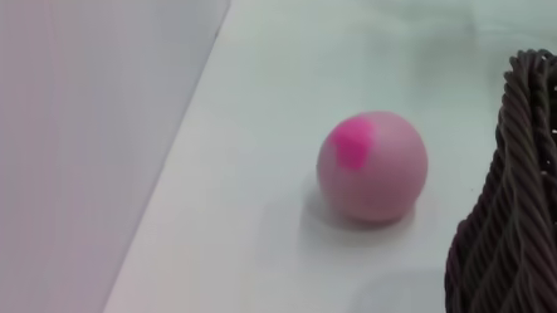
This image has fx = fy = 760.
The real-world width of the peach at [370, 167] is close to 6 centimetres.
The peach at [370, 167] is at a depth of 41 centimetres.
